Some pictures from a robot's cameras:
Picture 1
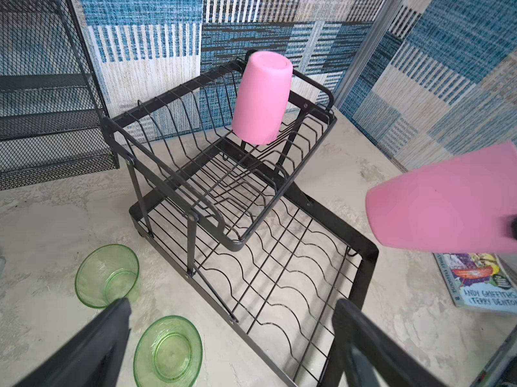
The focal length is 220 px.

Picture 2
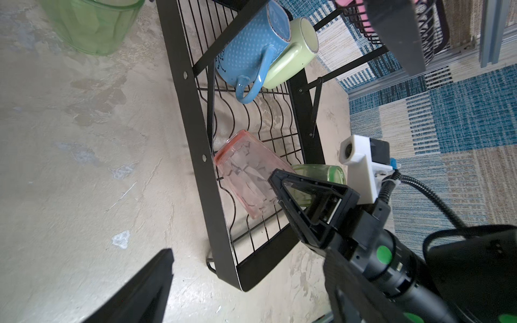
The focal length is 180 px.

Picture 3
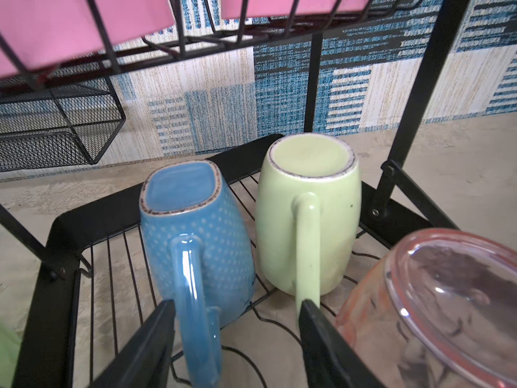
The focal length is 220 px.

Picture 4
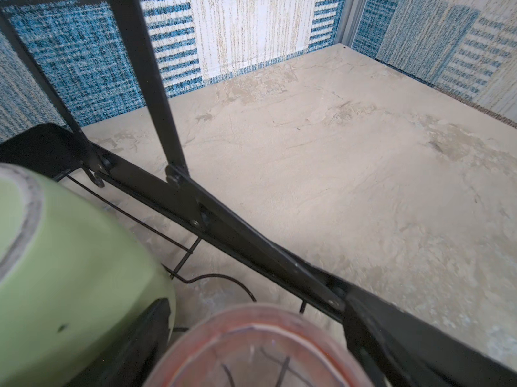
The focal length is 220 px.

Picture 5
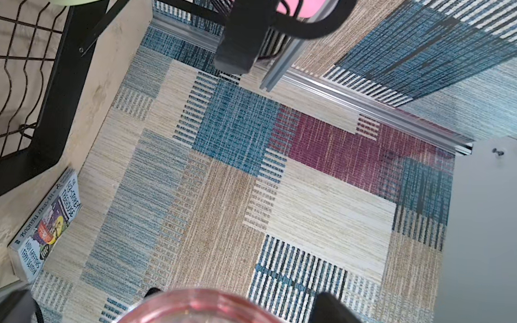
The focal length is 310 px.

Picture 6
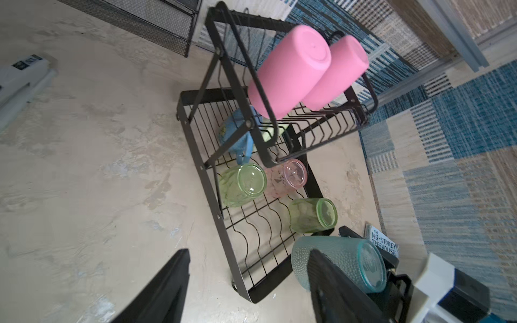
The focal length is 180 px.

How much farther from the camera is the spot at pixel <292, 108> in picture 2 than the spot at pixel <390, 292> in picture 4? 26 cm
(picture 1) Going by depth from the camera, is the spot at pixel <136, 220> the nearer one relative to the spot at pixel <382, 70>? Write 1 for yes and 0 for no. 1
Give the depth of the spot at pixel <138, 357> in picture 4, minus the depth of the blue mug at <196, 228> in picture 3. -5 cm
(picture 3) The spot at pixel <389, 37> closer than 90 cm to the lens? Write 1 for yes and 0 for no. 1
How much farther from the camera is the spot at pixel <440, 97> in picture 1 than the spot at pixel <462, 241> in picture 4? 44 cm
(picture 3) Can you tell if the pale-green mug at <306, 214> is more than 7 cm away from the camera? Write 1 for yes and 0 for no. 1
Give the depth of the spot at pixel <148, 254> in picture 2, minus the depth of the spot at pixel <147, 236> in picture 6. -12 cm
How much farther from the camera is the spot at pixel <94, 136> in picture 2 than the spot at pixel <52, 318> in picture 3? 5 cm
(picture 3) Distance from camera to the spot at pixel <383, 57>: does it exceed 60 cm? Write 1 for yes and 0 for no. 0
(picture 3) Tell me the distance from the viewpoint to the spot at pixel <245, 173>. 31 cm
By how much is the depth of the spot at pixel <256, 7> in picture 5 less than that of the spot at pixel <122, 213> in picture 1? 30 cm
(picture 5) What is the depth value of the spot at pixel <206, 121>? 87 cm
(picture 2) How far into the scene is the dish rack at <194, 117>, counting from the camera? 22 cm
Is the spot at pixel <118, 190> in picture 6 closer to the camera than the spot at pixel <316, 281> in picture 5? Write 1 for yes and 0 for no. 1
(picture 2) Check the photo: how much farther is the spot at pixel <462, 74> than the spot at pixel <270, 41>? 34 cm
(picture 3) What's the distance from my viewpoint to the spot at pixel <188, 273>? 11 cm
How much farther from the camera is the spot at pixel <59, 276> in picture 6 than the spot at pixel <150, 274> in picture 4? 17 cm
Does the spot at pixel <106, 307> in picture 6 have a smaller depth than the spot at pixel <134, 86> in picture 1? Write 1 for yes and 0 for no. 1
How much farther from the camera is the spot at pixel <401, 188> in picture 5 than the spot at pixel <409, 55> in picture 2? 84 cm
